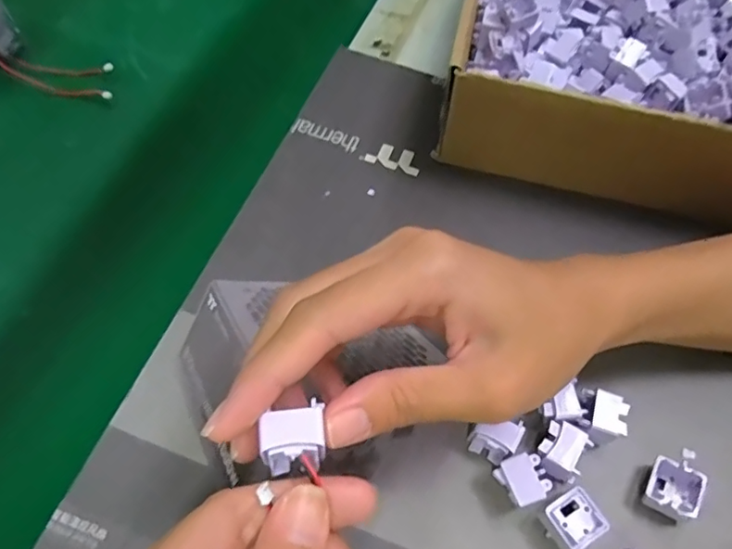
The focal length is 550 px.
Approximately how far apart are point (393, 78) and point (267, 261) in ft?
0.559

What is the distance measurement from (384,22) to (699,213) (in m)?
0.260

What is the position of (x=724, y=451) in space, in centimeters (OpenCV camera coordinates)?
(16.8, 8.3, 25.9)

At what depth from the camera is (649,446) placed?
0.258 meters

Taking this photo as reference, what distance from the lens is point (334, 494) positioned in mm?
169

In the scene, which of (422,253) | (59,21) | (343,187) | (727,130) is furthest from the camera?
(59,21)

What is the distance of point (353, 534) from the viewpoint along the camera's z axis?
0.238 m

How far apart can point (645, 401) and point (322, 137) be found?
0.769ft

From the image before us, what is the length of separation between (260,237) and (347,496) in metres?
0.166

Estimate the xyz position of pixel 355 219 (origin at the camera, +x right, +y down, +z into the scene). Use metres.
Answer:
(-0.006, -0.031, 0.315)

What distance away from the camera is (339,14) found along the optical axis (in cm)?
47.3

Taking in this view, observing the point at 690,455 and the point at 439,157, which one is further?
the point at 439,157

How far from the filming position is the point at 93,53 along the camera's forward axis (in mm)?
407

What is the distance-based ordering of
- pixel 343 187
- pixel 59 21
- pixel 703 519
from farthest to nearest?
pixel 59 21 → pixel 343 187 → pixel 703 519

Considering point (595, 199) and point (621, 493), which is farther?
point (595, 199)

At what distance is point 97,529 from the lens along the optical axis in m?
0.231

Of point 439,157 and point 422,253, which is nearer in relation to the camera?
point 422,253

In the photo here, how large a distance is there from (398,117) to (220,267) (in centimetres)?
15.5

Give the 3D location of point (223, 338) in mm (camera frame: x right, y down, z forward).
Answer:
(-72, 32, 278)

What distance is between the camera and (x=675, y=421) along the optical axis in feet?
0.865

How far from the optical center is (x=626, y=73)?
13.18 inches

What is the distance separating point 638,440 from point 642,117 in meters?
0.156

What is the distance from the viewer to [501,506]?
0.801 ft
